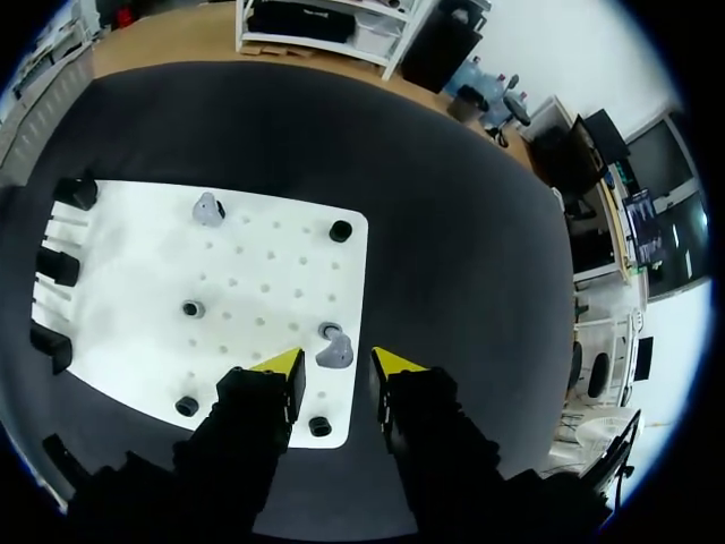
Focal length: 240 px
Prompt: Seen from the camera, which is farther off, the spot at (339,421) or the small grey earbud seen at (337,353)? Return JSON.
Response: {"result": "spot at (339,421)"}

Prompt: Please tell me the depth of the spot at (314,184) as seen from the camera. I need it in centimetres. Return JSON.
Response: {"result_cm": 16.4}

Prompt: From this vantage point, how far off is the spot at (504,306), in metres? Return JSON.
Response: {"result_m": 0.191}

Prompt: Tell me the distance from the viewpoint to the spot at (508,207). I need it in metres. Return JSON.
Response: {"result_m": 0.227}

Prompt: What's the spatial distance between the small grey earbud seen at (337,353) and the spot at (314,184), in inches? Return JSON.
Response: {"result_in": 4.6}

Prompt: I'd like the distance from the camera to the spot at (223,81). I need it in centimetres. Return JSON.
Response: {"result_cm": 16.7}

